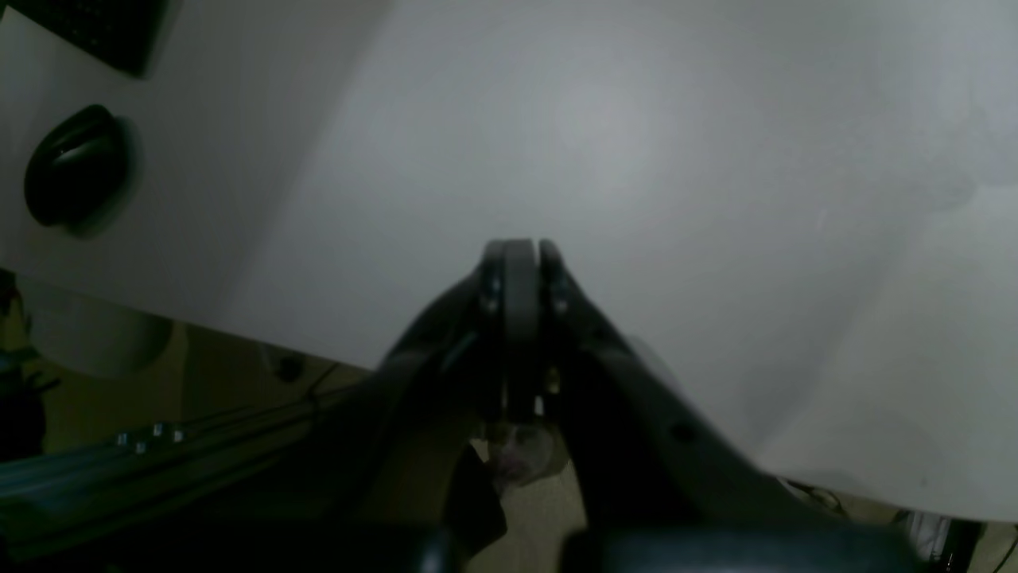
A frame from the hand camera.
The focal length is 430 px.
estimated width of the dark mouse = 6 cm
